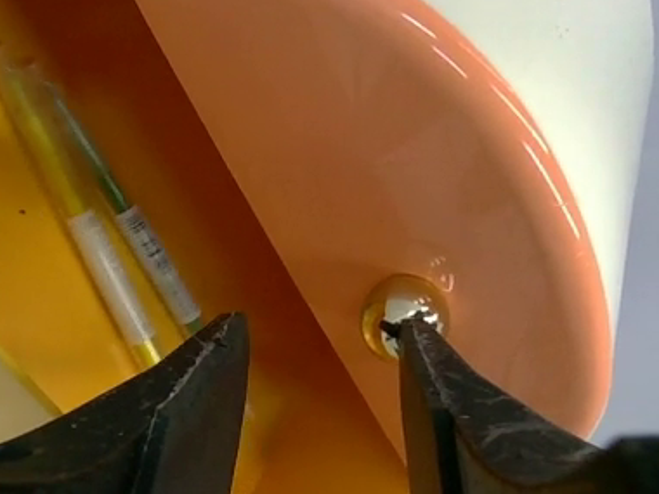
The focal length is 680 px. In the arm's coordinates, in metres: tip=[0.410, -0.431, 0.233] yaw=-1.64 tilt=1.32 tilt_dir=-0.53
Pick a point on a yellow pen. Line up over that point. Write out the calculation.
Yellow pen: pixel (37, 127)
Spot straight below the gripper: (18, 339)
Offset right in the image ≈ -0.002 m
Offset up in the image ≈ 0.065 m
Image right, in the arm's axes = (cos(yaw), sin(yaw)) = (cos(-1.64), sin(-1.64)) = (-0.069, -0.998)
Image up, in the arm's axes = (-sin(yaw), cos(yaw)) = (0.998, -0.069)
Move = offset right · image right + offset up · image up = -0.002 · (-0.069, -0.998) + 0.065 · (0.998, -0.069) = (0.065, -0.002) m
New position = tip + move = (0.410, -0.431) + (0.065, -0.002) = (0.475, -0.433) m
Distance to move = √(0.065² + (-0.002)²) = 0.065 m
Already lined up (within 0.02 m)? 0.065 ≥ 0.02, so no
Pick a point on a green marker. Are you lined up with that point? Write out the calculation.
Green marker: pixel (137, 231)
Spot straight below the gripper: (18, 339)
Offset right in the image ≈ 0.036 m
Offset up in the image ≈ 0.039 m
Image right, in the arm's axes = (cos(yaw), sin(yaw)) = (cos(-1.64), sin(-1.64)) = (-0.069, -0.998)
Image up, in the arm's axes = (-sin(yaw), cos(yaw)) = (0.998, -0.069)
Move = offset right · image right + offset up · image up = 0.036 · (-0.069, -0.998) + 0.039 · (0.998, -0.069) = (0.036, -0.039) m
New position = tip + move = (0.410, -0.431) + (0.036, -0.039) = (0.446, -0.470) m
Distance to move = √(0.036² + (-0.039)²) = 0.053 m
Lined up (within 0.02 m)? 0.053 ≥ 0.02, so no
